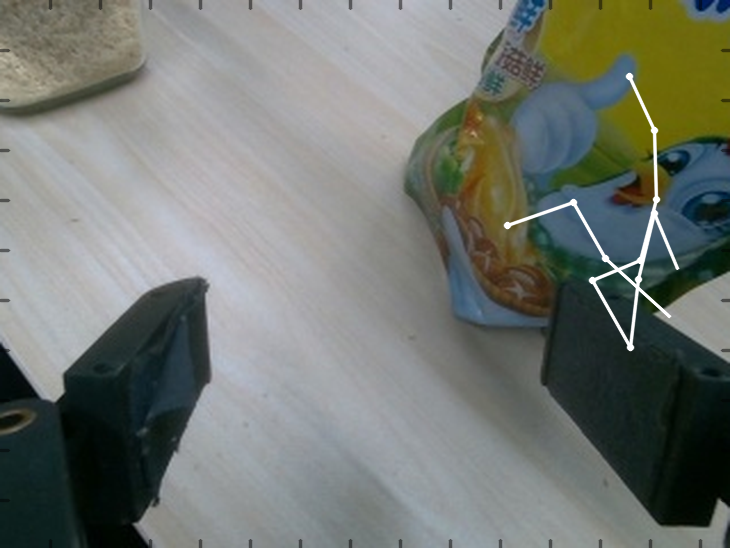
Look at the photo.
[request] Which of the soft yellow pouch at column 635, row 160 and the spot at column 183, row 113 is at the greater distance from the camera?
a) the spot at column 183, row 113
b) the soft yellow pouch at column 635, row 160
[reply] a
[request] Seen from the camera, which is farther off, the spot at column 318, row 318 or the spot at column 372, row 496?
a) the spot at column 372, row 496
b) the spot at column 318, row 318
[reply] b
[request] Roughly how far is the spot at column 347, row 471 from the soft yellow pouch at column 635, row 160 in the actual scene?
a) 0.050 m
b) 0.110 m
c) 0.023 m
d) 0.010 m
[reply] b
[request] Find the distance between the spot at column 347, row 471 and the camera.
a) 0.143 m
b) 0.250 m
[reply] a
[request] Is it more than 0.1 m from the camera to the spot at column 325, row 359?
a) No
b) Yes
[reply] b
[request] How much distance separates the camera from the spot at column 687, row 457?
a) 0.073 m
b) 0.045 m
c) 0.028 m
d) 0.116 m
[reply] a
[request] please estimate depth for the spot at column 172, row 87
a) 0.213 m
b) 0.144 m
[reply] a
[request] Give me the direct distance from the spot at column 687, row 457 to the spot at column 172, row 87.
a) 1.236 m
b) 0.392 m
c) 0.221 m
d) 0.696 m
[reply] c
